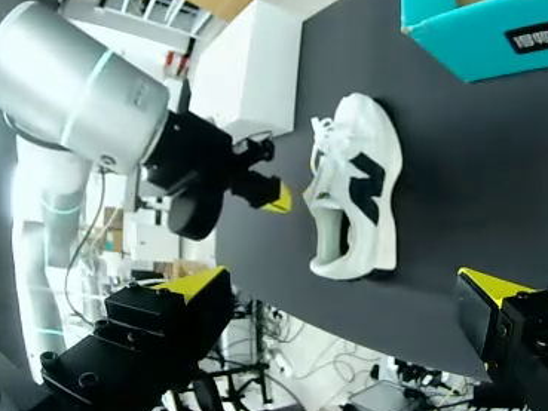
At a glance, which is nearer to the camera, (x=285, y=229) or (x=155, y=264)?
(x=285, y=229)

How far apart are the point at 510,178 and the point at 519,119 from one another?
0.252 feet

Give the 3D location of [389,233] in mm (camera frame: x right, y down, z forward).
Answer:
(168, 44, 439)

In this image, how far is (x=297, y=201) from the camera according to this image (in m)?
0.656

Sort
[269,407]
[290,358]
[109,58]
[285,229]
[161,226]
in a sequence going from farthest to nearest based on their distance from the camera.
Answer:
[161,226], [269,407], [290,358], [285,229], [109,58]

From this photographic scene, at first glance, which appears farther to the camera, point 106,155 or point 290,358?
point 290,358

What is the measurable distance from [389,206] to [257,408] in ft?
8.344

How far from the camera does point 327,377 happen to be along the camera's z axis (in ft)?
5.306

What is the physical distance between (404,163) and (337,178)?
0.368ft

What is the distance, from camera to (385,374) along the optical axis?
45.27 inches

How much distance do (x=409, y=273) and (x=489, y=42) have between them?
1.082 feet

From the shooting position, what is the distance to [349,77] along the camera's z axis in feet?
1.796

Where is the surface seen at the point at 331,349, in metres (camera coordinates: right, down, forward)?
(0.281, 0.810, 1.607)

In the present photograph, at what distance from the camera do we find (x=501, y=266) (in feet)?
0.996

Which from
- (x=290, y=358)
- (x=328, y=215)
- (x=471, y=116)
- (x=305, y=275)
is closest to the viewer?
(x=471, y=116)

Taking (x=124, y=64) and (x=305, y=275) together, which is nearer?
(x=124, y=64)

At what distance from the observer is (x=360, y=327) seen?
0.493m

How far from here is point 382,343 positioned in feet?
1.484

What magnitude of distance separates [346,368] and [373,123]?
1481 mm

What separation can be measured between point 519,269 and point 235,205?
0.746 m

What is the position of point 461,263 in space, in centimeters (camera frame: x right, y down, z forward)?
(23.6, 8.3, 35.1)

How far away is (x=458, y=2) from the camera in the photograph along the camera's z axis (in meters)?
0.337

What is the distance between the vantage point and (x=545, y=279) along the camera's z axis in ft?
0.828
